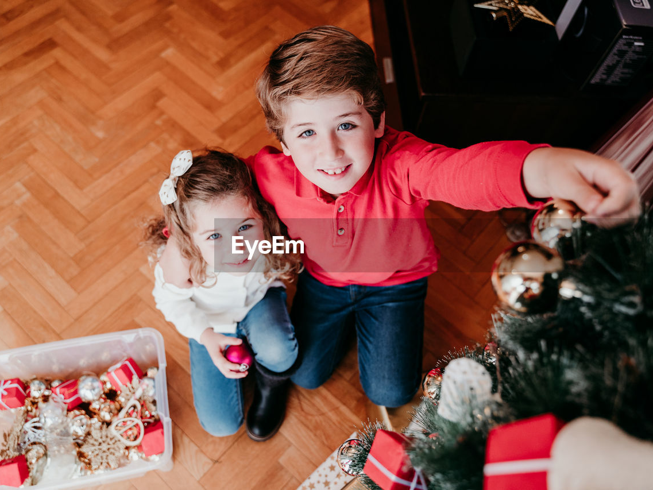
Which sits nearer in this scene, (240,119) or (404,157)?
(404,157)

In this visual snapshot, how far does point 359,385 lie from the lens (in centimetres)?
117

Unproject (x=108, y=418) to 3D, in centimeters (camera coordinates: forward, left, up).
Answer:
(102, 51, -41)

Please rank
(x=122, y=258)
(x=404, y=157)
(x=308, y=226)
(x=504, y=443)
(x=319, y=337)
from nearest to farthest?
(x=504, y=443) < (x=404, y=157) < (x=308, y=226) < (x=319, y=337) < (x=122, y=258)

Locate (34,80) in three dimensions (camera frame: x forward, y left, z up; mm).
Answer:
(1519, 1028, 578)

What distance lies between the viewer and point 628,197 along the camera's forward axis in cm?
34

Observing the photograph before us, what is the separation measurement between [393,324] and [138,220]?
2.71ft

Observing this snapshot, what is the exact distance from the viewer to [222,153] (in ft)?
2.90

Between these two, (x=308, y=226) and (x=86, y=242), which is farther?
(x=86, y=242)

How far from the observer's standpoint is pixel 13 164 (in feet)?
4.56

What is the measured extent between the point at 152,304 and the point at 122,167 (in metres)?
0.48

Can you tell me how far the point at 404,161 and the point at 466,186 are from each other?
0.19 metres

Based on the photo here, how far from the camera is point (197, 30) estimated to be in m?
1.62

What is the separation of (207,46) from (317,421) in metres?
1.34

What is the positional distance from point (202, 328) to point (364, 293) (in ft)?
1.27

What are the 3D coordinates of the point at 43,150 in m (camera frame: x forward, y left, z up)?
(1.41, 0.92, 0.31)

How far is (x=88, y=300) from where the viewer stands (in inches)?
48.5

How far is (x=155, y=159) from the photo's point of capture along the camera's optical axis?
1414 mm

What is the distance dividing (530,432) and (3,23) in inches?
82.8

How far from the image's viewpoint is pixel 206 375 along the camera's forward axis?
105 cm

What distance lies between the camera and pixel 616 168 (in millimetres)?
363

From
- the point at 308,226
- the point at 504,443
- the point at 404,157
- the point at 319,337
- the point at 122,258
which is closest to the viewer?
the point at 504,443

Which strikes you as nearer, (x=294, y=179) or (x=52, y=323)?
(x=294, y=179)
